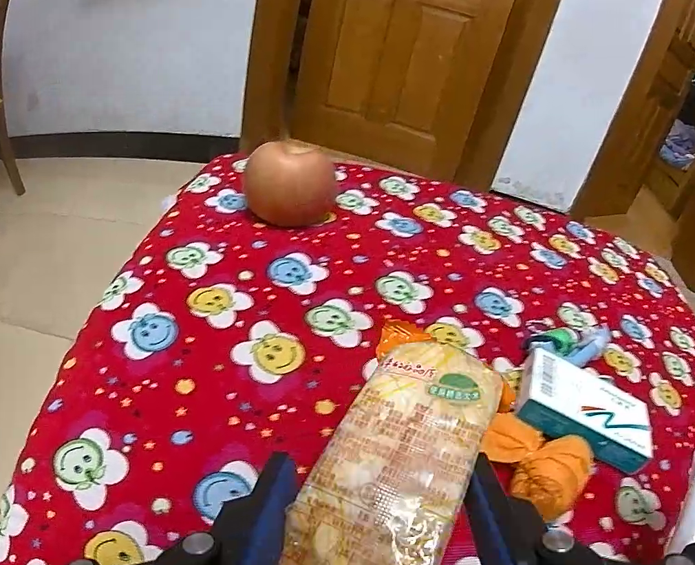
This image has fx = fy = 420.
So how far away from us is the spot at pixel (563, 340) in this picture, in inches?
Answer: 9.8 in
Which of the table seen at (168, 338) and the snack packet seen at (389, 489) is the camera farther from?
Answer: the table
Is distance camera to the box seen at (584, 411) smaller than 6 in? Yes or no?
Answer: no
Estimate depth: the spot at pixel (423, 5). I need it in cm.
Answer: 139.2 cm
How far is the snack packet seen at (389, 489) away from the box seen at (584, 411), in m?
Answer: 0.160 m
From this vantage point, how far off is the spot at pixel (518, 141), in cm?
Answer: 142.3 cm
